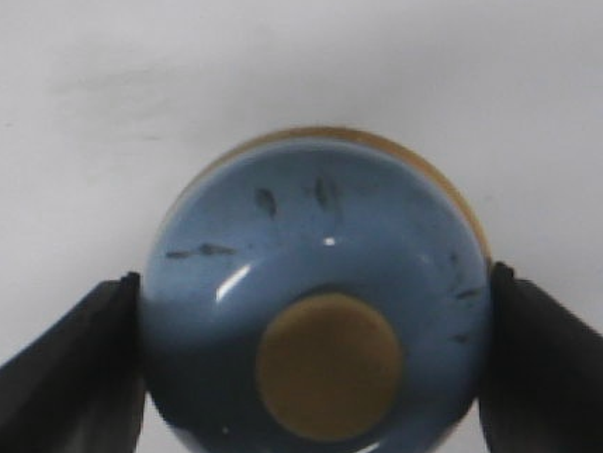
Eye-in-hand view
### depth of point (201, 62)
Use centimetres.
Close to 22.8cm.

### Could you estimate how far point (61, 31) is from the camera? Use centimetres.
Estimated at 22.5cm.

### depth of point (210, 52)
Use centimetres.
Point (210, 52) sits about 22.8cm away.

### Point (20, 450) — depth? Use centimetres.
Looks like 7.6cm.

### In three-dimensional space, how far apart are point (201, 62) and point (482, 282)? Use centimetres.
I get 15.0cm.

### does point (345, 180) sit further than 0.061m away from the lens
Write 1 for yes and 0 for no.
1

